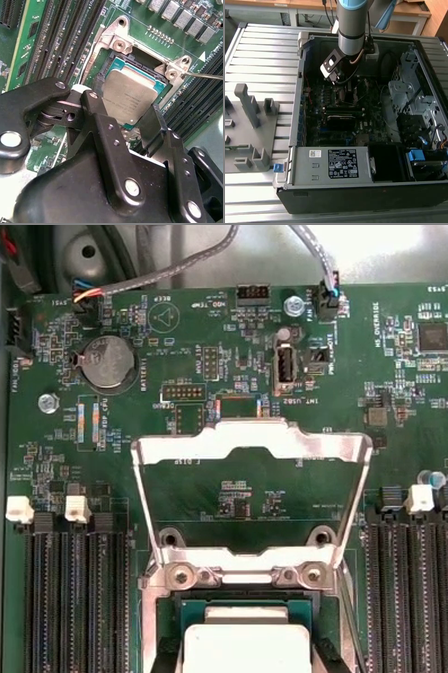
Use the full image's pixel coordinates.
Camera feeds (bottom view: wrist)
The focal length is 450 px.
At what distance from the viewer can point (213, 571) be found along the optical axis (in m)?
0.155

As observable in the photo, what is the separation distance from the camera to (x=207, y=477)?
166mm

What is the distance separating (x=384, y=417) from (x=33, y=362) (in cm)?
13.5

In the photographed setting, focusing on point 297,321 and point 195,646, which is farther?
point 297,321

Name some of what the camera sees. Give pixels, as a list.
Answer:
- silver cpu cover (192,444)

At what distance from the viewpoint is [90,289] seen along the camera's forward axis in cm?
15.5

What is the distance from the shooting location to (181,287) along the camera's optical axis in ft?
0.616

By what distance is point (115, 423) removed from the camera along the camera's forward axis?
169 millimetres

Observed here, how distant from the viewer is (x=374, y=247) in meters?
0.191

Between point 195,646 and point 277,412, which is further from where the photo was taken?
point 277,412

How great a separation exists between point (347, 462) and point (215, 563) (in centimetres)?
6.1

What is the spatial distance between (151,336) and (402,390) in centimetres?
9.7

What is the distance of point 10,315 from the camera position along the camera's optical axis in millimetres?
168

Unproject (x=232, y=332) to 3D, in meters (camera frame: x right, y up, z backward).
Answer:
(0.003, 0.044, -0.173)

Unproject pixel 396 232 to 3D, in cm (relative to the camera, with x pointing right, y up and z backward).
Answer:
(7.3, 9.1, -19.2)

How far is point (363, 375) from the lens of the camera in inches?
6.69

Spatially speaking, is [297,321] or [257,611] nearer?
[257,611]

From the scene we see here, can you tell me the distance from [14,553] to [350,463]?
0.129m
